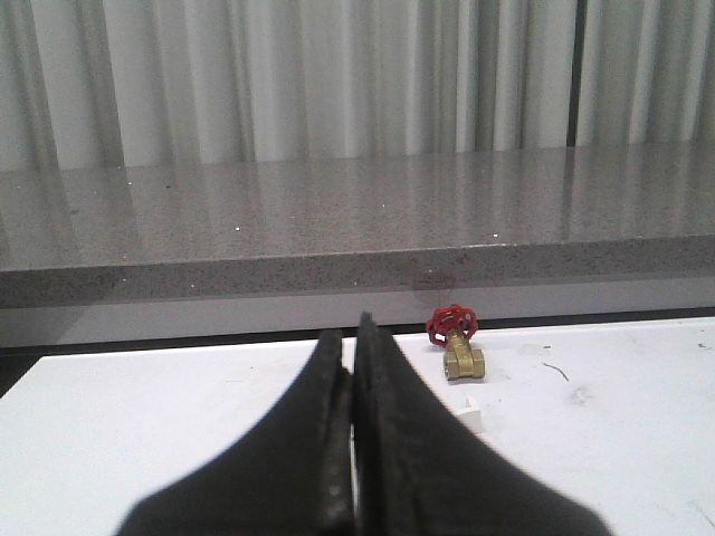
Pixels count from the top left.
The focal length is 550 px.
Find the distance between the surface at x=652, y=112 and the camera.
Looks like 118 centimetres.
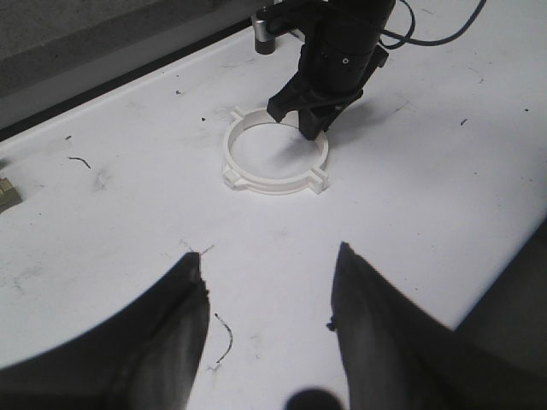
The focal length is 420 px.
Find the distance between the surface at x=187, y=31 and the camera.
Looks like 60 centimetres.
